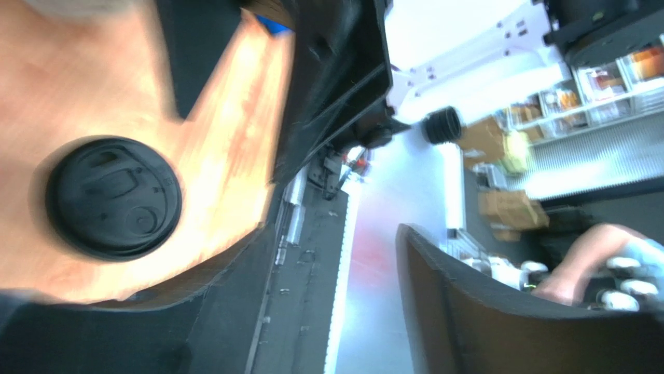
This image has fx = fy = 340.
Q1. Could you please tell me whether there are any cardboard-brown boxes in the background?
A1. Yes, there are.

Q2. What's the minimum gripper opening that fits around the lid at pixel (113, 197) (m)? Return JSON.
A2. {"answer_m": 0.079}

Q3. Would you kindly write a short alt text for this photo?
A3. A blurry, tilted wrist-camera view of a workspace with a wooden surface, black robot parts and shelves in the background.

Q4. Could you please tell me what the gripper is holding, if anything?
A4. The gripper does not appear to be holding anything.

